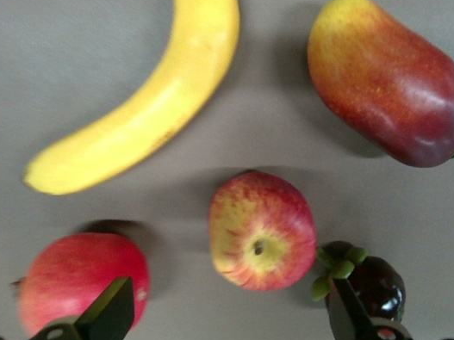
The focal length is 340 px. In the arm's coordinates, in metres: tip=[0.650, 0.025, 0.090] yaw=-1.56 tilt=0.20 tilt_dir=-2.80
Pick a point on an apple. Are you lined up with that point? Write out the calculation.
Apple: pixel (262, 231)
Spot straight below the gripper: (231, 260)
Error right in the image ≈ 0.018 m
Error up in the image ≈ 0.017 m
Image right, in the arm's axes = (cos(yaw), sin(yaw)) = (cos(-1.56), sin(-1.56)) = (0.011, -1.000)
Image up, in the arm's axes = (-sin(yaw), cos(yaw)) = (1.000, 0.011)
Move = error right * image right + error up * image up = 0.018 * (0.011, -1.000) + 0.017 * (1.000, 0.011) = (0.017, -0.018) m
Target = tip + move = (0.650, 0.025) + (0.017, -0.018) = (0.667, 0.007) m
Distance to move = sqrt(0.017^2 + (-0.018)^2) = 0.025 m
Lined up (within 0.02 m)? 0.025 >= 0.02, so no
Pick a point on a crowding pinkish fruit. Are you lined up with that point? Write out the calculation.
Crowding pinkish fruit: pixel (77, 277)
Spot straight below the gripper: (231, 260)
Error right in the image ≈ -0.091 m
Error up in the image ≈ -0.009 m
Image right, in the arm's axes = (cos(yaw), sin(yaw)) = (cos(-1.56), sin(-1.56)) = (0.011, -1.000)
Image up, in the arm's axes = (-sin(yaw), cos(yaw)) = (1.000, 0.011)
Move = error right * image right + error up * image up = -0.091 * (0.011, -1.000) + (-0.009) * (1.000, 0.011) = (-0.010, 0.091) m
Target = tip + move = (0.650, 0.025) + (-0.010, 0.091) = (0.640, 0.116) m
Distance to move = sqrt((-0.010)^2 + 0.091^2) = 0.092 m
Lined up (within 0.02 m)? 0.092 >= 0.02, so no
